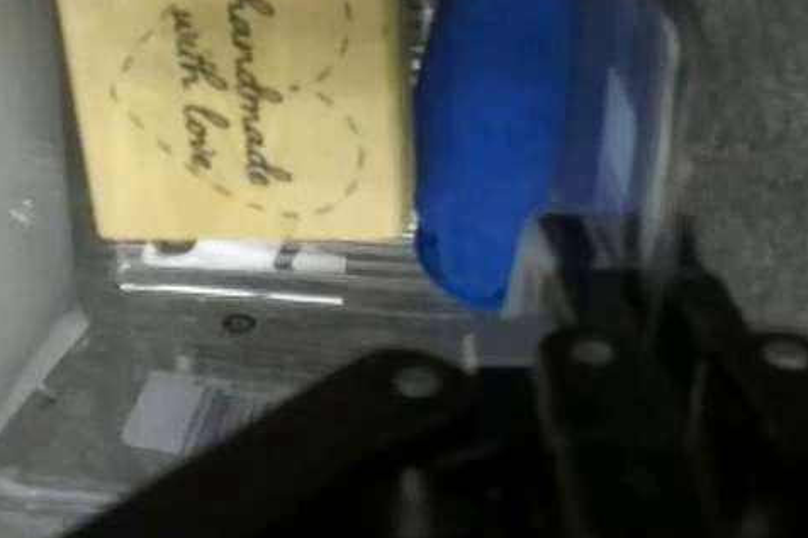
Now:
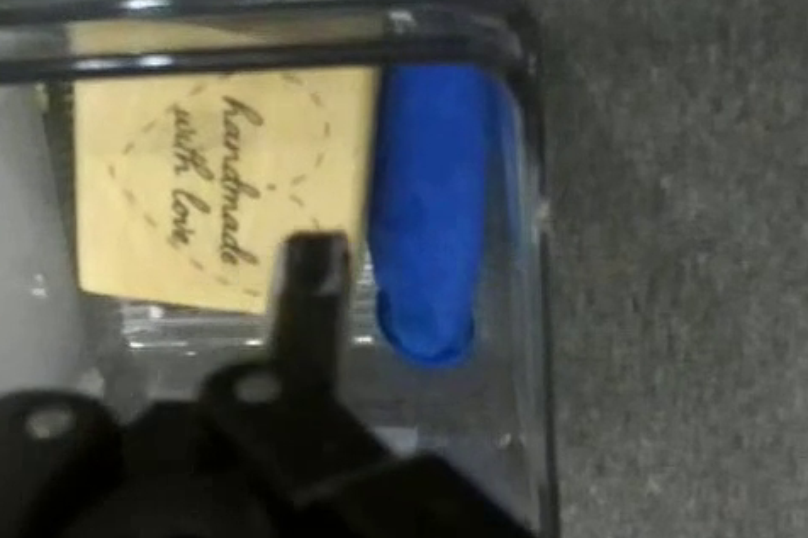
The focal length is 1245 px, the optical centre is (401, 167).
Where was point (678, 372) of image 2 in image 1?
hidden
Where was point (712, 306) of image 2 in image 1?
hidden
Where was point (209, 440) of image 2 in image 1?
on the gripper
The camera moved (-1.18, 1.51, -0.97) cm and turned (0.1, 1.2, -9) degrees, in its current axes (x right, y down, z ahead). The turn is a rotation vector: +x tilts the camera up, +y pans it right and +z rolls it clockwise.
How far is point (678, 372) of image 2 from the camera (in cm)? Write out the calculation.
In image 1: hidden, so can't triangulate
Depth by eye ≈ 28.0 cm
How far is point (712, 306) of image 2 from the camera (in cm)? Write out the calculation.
In image 1: hidden, so can't triangulate
Depth by eye ≈ 27.2 cm
